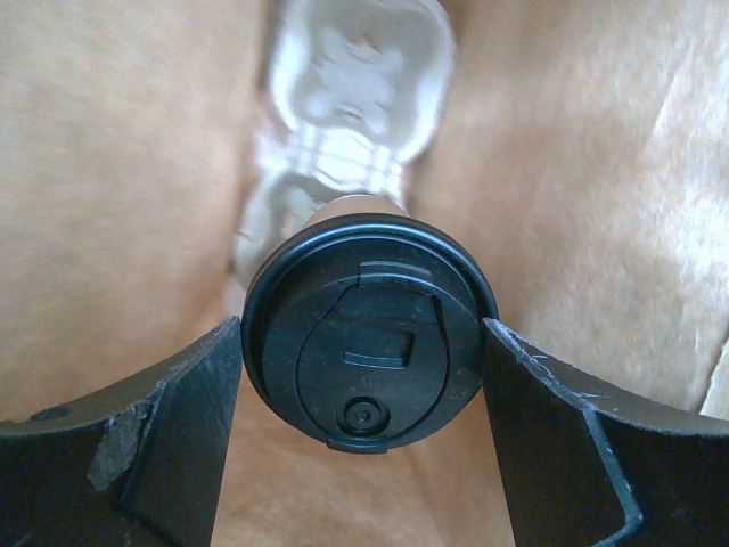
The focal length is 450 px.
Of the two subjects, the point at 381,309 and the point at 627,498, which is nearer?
the point at 627,498

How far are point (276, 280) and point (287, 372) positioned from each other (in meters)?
0.027

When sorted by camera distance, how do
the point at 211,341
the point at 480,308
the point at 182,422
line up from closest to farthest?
the point at 182,422 < the point at 211,341 < the point at 480,308

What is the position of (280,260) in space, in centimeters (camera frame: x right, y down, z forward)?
(-2.6, -0.4, 13.3)

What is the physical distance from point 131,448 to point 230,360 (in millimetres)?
53

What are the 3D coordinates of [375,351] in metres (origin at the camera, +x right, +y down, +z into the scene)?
(0.002, 0.022, 0.130)

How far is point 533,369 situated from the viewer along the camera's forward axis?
10.1cm

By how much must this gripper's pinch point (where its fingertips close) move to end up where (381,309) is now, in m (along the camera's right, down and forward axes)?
(0.005, -0.008, -0.025)

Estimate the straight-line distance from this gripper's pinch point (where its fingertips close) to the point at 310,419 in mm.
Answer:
34

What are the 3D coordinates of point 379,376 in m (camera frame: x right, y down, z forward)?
(0.003, 0.030, 0.131)

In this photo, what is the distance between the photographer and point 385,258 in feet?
0.412

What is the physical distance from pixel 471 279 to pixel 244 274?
17.8cm

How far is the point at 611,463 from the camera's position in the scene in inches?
2.70

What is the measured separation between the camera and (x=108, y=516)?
70 mm

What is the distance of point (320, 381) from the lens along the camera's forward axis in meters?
0.131

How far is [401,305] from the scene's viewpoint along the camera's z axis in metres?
0.124

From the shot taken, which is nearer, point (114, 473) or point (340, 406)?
point (114, 473)

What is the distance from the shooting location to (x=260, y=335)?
13.5 cm

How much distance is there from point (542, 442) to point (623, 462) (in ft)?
0.103

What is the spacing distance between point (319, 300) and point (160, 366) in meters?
0.042

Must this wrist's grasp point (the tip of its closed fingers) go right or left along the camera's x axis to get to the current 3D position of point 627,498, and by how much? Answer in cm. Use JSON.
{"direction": "right", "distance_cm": 4.0}

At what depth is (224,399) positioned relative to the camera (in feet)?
0.399

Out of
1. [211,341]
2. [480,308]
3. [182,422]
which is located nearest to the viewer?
[182,422]

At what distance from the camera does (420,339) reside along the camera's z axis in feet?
0.417

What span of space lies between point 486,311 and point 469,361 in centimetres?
1.9

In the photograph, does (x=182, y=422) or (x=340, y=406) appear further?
(x=340, y=406)
